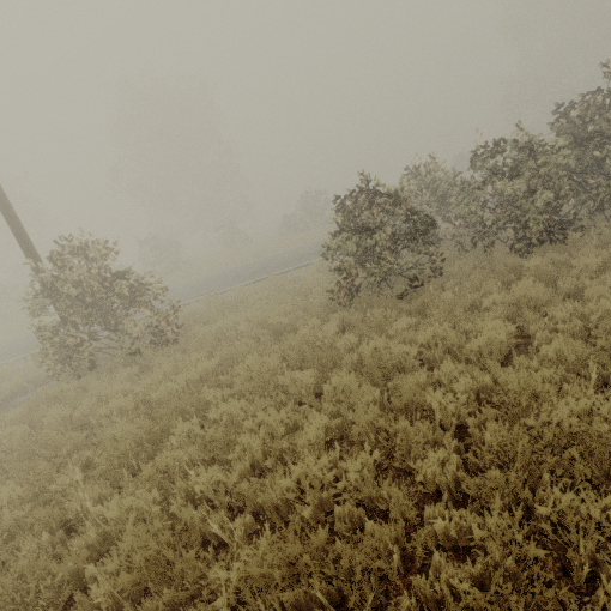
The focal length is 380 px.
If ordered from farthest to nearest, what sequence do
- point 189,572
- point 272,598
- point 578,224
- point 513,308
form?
1. point 578,224
2. point 513,308
3. point 189,572
4. point 272,598

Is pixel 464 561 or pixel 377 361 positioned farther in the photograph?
pixel 377 361

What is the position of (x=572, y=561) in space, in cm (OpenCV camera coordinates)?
(193, 185, 254)

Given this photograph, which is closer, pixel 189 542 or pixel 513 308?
pixel 189 542

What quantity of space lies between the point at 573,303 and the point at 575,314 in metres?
0.22

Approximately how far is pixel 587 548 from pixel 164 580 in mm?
3574

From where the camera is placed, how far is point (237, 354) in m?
8.26

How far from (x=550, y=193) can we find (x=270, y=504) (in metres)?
8.45

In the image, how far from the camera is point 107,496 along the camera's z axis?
191 inches

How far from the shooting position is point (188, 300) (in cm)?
1729

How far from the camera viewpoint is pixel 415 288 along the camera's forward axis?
28.0 ft

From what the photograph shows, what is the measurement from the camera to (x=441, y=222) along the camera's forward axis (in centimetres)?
1243

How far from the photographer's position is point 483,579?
8.91 ft

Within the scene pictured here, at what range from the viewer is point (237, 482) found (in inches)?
168

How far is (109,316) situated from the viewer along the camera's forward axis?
10.6 m

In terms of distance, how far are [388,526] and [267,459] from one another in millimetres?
2034

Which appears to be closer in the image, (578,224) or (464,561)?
(464,561)

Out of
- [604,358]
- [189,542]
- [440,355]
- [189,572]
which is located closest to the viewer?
[189,572]

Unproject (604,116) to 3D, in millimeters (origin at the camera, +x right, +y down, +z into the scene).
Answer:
(6626, -4162, 8206)

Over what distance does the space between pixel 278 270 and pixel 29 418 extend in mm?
11359

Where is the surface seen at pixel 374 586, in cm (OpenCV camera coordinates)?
(51, 207, 269)
